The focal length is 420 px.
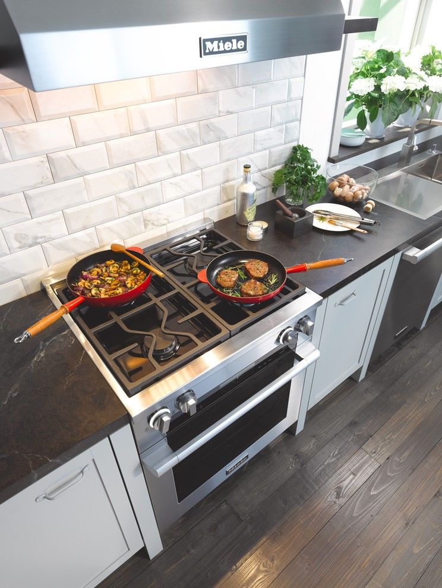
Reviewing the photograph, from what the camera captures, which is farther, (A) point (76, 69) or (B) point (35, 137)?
(B) point (35, 137)

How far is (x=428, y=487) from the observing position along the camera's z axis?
193cm

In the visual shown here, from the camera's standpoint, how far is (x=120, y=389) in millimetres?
1181

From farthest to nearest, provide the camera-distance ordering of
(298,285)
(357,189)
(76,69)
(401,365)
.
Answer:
(401,365)
(357,189)
(298,285)
(76,69)

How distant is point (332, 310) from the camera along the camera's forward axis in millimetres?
1722

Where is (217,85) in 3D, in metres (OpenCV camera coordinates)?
(-0.01, -0.81, 1.63)

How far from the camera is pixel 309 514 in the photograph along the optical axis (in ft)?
6.05

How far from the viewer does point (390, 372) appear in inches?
97.2

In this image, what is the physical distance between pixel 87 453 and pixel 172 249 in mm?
891

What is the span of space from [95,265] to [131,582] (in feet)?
4.10

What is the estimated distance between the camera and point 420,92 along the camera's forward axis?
2.32 meters

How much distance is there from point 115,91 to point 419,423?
2.09 m

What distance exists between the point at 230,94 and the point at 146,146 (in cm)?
43

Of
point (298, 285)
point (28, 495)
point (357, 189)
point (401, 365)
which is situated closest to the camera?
point (28, 495)

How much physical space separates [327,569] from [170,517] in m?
0.67

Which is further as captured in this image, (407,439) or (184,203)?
(407,439)

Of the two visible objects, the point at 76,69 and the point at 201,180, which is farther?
the point at 201,180

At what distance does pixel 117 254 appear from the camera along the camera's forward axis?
160 centimetres

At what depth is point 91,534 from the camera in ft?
4.42

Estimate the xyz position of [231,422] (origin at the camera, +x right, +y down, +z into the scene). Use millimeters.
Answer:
(35, 434, 1420)

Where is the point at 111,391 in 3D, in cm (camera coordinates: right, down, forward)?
(-31, 28, 119)

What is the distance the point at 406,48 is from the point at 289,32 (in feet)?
6.96

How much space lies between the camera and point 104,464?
1216mm
